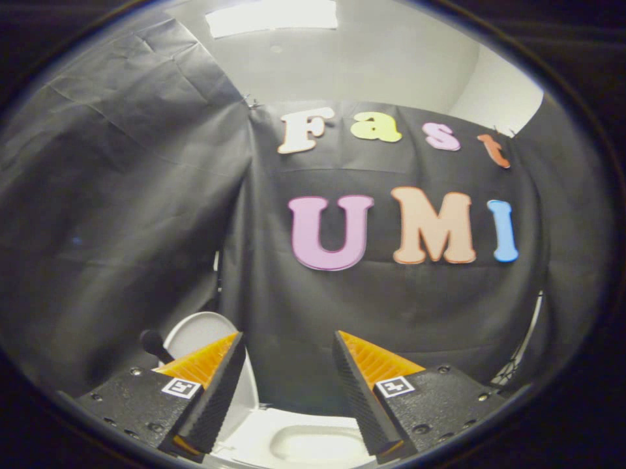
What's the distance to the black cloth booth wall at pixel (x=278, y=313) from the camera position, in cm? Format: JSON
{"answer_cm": 63.7}
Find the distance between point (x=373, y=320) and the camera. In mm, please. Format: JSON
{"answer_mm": 582}
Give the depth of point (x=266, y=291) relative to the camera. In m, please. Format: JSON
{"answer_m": 0.674}
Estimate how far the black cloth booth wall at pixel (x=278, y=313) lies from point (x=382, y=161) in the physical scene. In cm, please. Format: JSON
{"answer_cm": 78.0}
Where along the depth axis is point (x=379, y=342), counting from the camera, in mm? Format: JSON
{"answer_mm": 548}
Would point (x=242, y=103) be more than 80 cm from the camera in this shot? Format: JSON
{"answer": true}
